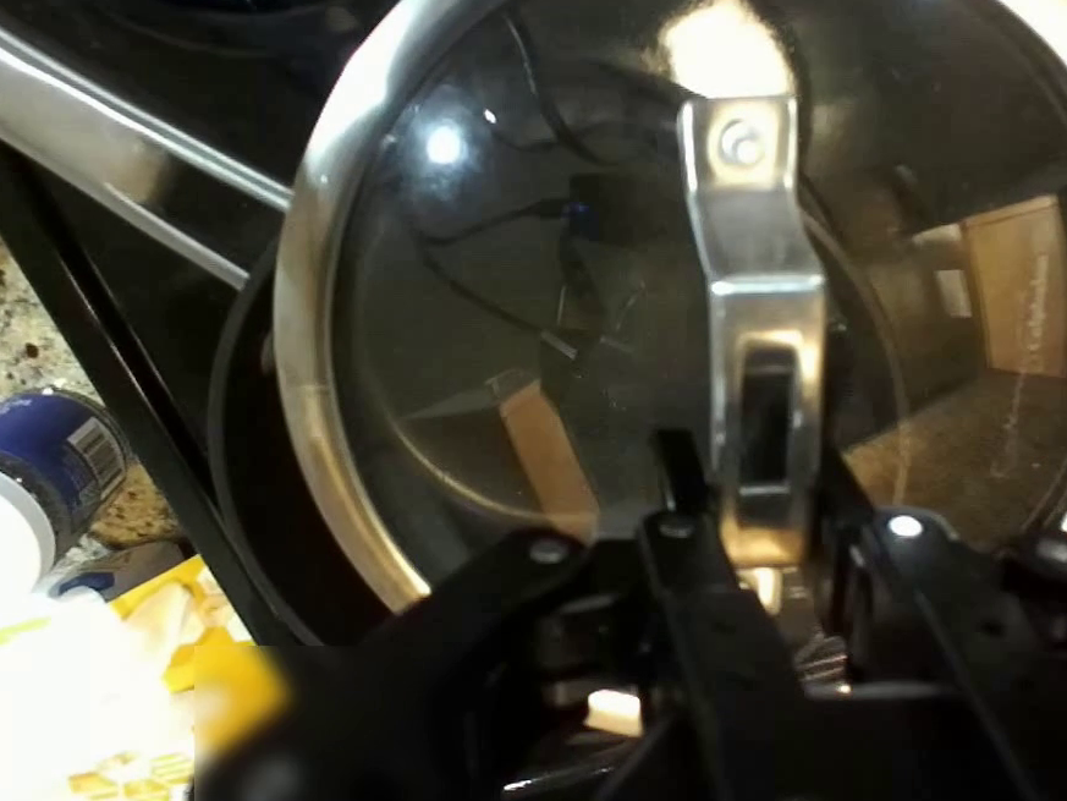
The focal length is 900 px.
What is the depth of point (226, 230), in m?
0.220
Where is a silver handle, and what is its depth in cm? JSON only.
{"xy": [109, 148], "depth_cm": 20.8}
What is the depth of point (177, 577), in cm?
39.9
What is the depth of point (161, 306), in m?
0.337
